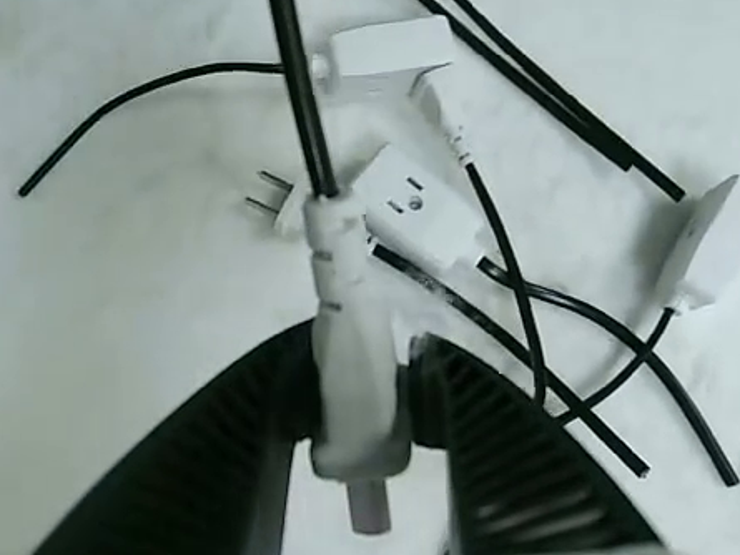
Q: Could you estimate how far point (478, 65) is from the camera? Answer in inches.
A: about 12.4 in
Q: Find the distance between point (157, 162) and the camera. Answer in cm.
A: about 30.3 cm
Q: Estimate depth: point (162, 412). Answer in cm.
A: about 28.0 cm
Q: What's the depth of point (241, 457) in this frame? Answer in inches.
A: about 4.0 in
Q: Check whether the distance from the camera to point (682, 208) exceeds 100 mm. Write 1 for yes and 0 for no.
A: 1
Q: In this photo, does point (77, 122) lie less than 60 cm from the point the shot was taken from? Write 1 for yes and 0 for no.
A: 1
